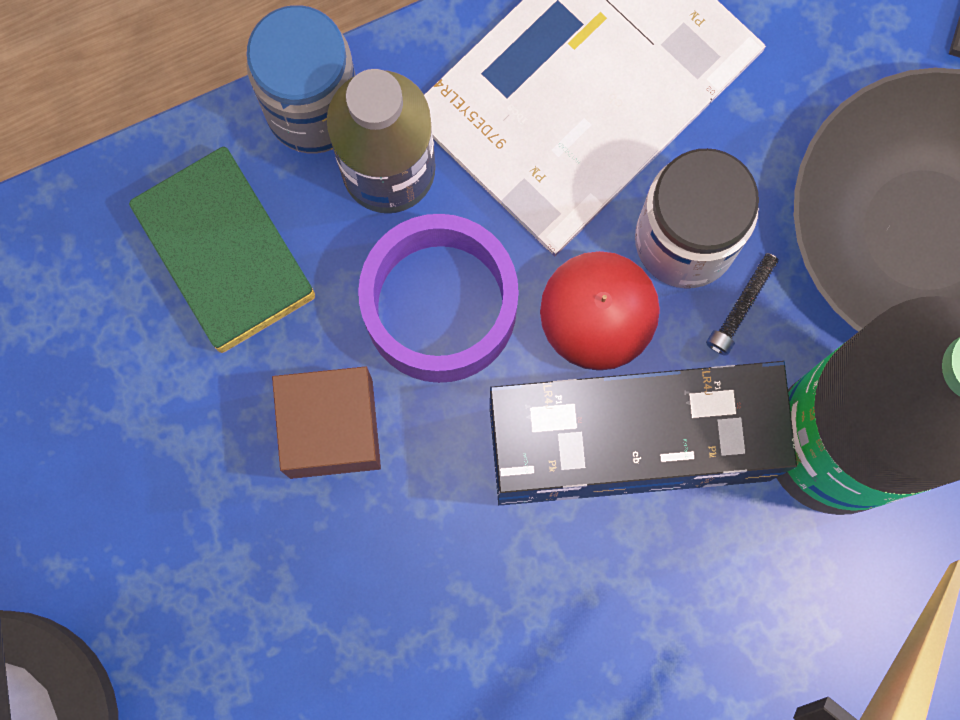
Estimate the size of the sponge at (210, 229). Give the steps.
Physical size ≈ 10.8 cm
Edge pixels: (177, 173), (267, 325)
Apparent size = √((267 − 177)² + (325 − 173)²) = 177 px
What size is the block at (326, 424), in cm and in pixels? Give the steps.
Physical size ≈ 6.1 cm
Edge pixels: (321, 371), (331, 474)
Apparent size = √((331 − 321)² + (474 − 371)²) = 103 px
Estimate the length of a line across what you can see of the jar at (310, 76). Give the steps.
Physical size ≈ 5.7 cm
Edge pixels: (256, 95), (352, 63)
Apparent size = √((352 − 256)² + (95 − 63)²) = 101 px
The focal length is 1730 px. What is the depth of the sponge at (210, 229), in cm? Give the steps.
Distance from the camera = focal length × physical size / apparent size = 1730 × 10.8 / 177 = 105.6 cm
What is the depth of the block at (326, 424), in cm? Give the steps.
Distance from the camera = focal length × physical size / apparent size = 1730 × 6.1 / 103 = 102.5 cm
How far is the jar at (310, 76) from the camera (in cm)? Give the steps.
Distance from the camera = focal length × physical size / apparent size = 1730 × 5.7 / 101 = 97.6 cm
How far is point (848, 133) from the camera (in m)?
1.046
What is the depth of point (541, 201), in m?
1.057
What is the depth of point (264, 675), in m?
1.023
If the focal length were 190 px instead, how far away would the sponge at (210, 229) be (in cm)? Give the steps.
Distance from the camera = focal length × physical size / apparent size = 190 × 10.8 / 177 = 11.6 cm
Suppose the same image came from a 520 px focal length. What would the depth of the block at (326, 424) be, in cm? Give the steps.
Distance from the camera = focal length × physical size / apparent size = 520 × 6.1 / 103 = 30.8 cm
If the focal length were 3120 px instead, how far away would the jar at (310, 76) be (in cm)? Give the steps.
Distance from the camera = focal length × physical size / apparent size = 3120 × 5.7 / 101 = 176.1 cm
